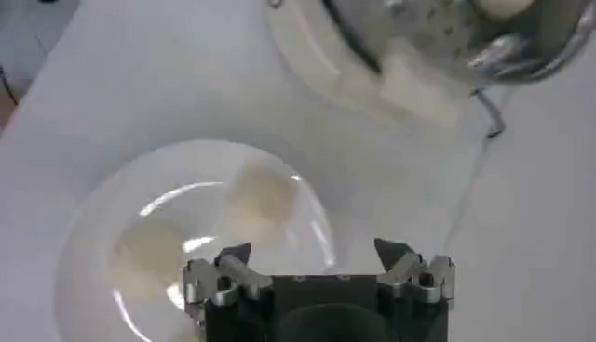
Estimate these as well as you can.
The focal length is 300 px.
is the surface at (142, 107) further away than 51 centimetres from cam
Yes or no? No.
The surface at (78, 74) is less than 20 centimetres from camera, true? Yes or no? No.
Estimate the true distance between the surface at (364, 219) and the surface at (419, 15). Estimated: 27.2 centimetres.
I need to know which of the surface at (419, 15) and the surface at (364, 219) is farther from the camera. The surface at (364, 219) sits farther back.
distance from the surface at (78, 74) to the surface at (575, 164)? Approximately 87.6 centimetres.
